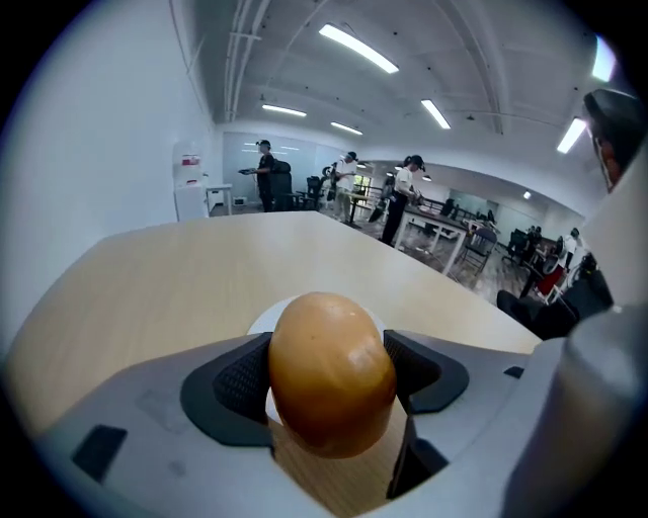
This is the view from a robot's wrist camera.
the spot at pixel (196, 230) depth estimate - 39.3 centimetres
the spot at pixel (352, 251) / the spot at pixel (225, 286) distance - 28.4 centimetres
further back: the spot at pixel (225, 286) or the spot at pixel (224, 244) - The spot at pixel (224, 244)
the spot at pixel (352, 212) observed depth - 311.6 centimetres
